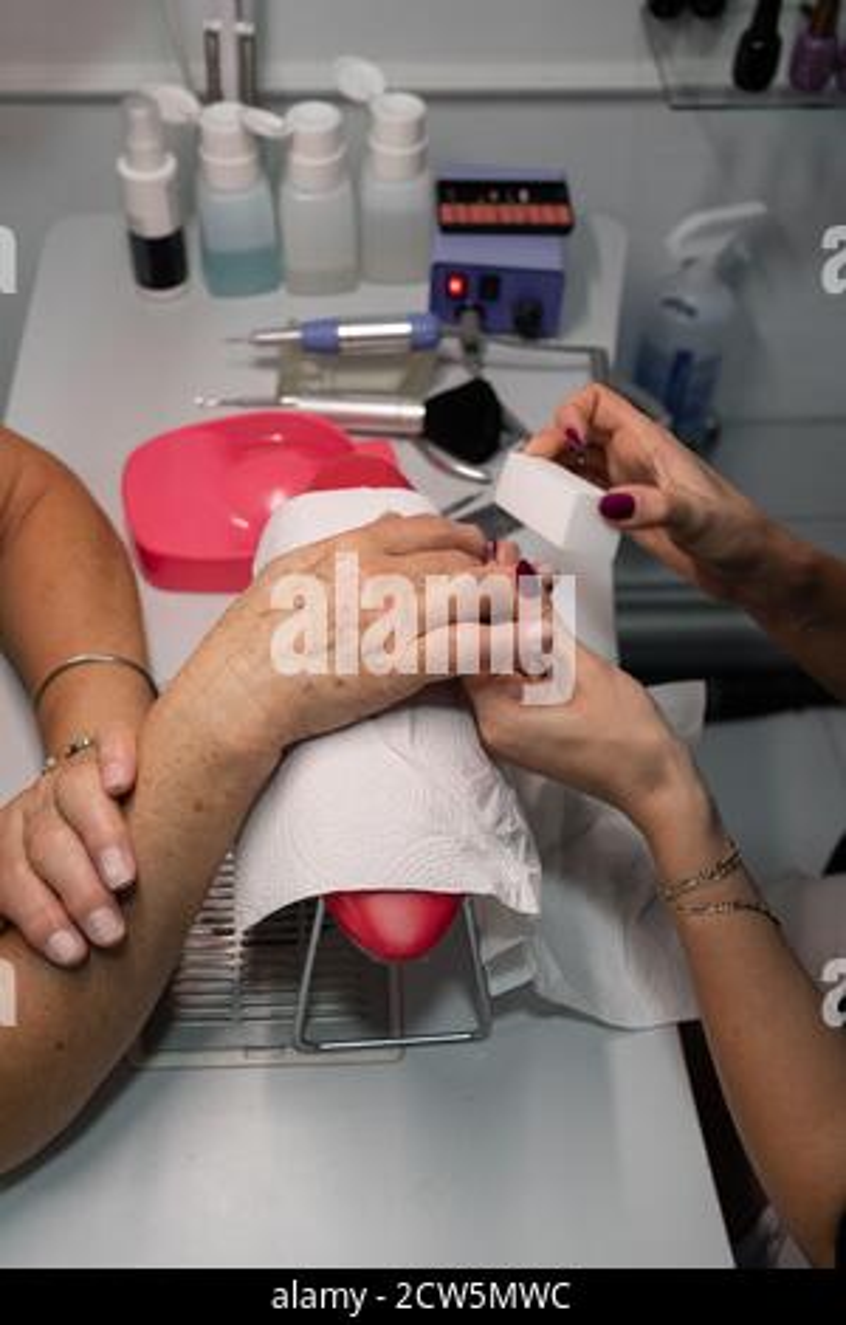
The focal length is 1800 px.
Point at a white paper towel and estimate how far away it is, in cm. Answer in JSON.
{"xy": [384, 785], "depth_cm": 88.0}
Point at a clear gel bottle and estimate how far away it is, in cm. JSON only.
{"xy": [390, 179], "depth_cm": 124.6}
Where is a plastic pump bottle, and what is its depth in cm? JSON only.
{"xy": [695, 317], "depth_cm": 145.7}
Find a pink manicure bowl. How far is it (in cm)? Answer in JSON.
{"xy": [224, 491], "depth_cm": 112.0}
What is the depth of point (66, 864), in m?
0.895
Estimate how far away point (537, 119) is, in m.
1.387
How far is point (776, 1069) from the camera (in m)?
0.902
